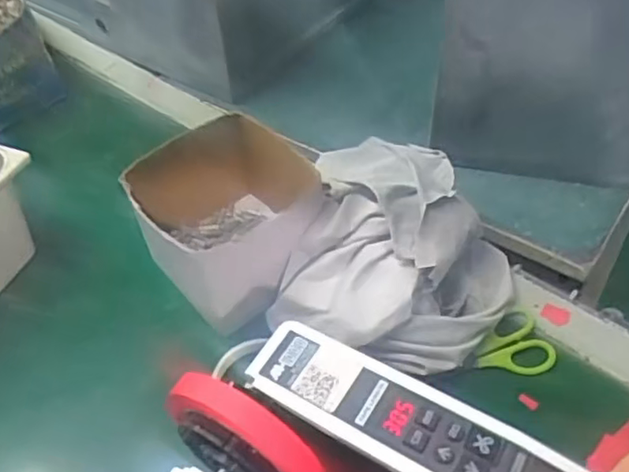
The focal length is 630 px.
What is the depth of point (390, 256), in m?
0.507
